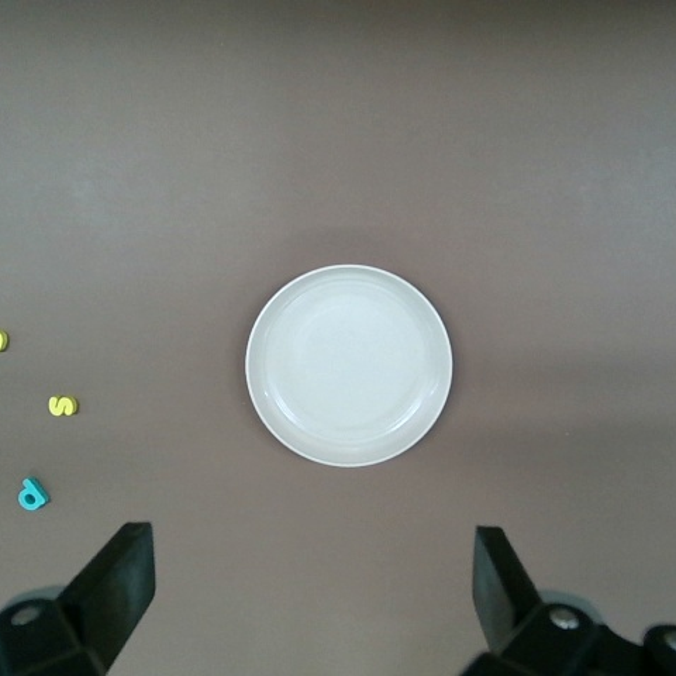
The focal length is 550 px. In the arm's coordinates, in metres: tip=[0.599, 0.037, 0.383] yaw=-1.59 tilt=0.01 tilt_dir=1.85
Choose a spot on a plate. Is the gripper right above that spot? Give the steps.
Plate: pixel (348, 348)
Spot straight below the gripper: (344, 354)
Error right in the picture: about 0.005 m
Error up in the picture: about 0.007 m
Picture right, in the arm's axes = (cos(yaw), sin(yaw)) = (cos(-1.59), sin(-1.59)) = (-0.019, -1.000)
Picture up, in the arm's axes = (-sin(yaw), cos(yaw)) = (1.000, -0.019)
Move = error right * picture right + error up * picture up = 0.005 * (-0.019, -1.000) + 0.007 * (1.000, -0.019) = (0.007, -0.005) m
New position = tip + move = (0.599, 0.037) + (0.007, -0.005) = (0.606, 0.032) m
Distance to move = sqrt(0.007^2 + (-0.005)^2) = 0.009 m
Lined up (within 0.02 m)? 0.009 < 0.02, so yes
